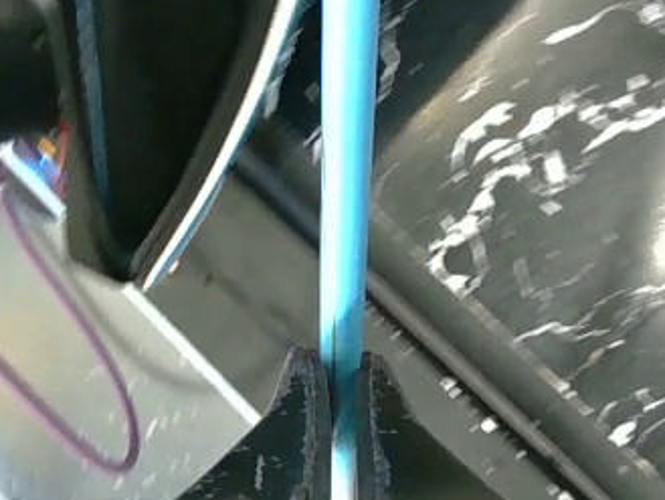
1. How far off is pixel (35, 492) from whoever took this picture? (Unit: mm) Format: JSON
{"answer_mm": 685}
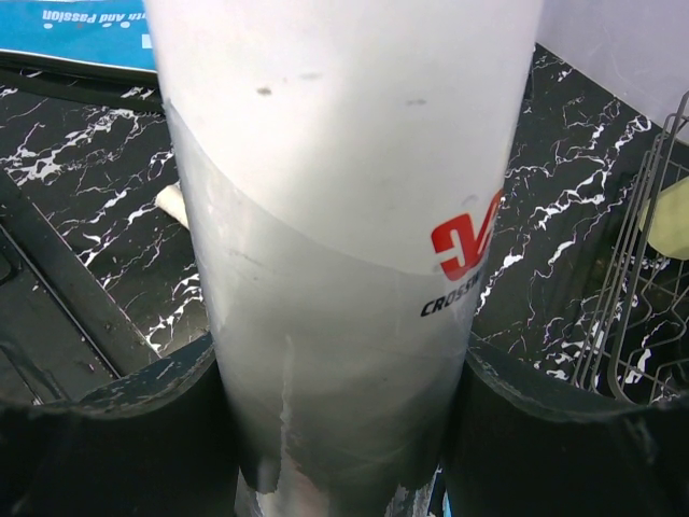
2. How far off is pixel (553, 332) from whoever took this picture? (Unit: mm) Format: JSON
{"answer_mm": 467}
